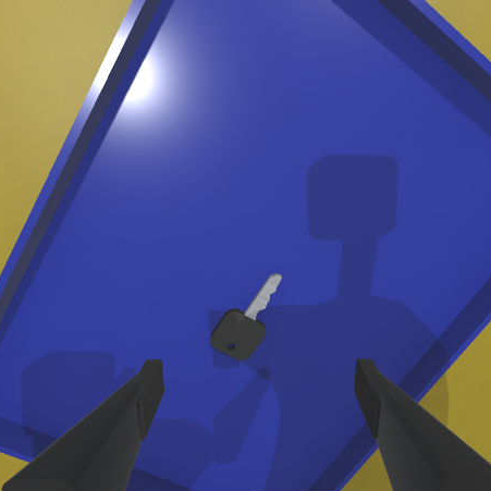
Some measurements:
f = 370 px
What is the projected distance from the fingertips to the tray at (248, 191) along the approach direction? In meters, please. 0.061 m or so.
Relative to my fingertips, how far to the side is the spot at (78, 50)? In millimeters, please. For the spot at (78, 50): 70 mm left.
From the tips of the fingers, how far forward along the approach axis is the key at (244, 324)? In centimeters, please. That'd be 6.1 cm.
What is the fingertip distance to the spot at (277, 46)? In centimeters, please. It's 12.7 cm.
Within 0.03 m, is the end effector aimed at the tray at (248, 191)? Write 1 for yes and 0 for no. 0
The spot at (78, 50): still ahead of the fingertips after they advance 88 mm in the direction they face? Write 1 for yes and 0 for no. 0
